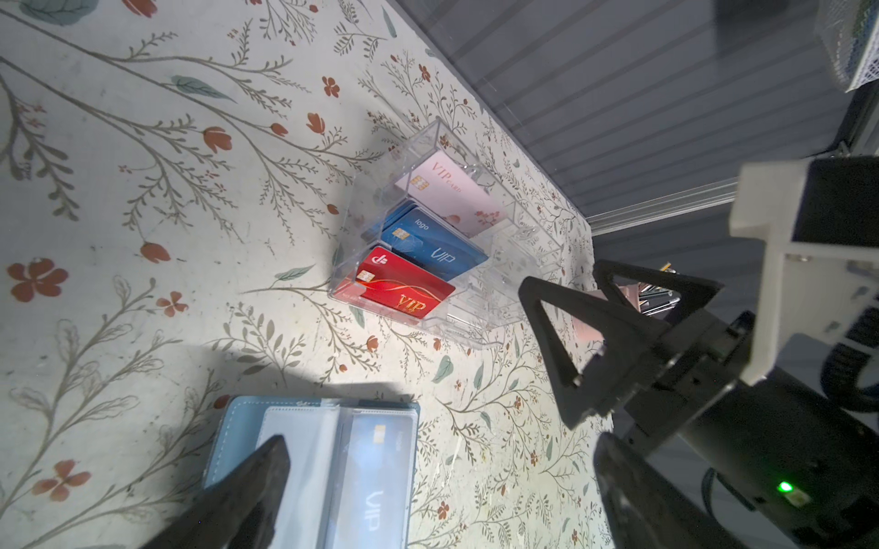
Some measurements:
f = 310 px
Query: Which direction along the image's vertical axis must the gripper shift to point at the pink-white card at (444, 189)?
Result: up
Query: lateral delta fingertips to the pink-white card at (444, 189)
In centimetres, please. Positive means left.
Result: -0.5
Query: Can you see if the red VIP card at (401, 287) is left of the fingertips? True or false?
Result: True.
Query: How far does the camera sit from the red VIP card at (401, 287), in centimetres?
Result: 23.2
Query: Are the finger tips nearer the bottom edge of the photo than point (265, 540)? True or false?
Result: False.
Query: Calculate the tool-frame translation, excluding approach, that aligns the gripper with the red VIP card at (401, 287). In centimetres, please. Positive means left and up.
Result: (2.7, -2.4)
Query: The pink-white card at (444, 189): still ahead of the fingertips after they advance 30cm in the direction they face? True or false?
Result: False.
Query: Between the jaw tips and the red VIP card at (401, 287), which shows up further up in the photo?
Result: The red VIP card at (401, 287).
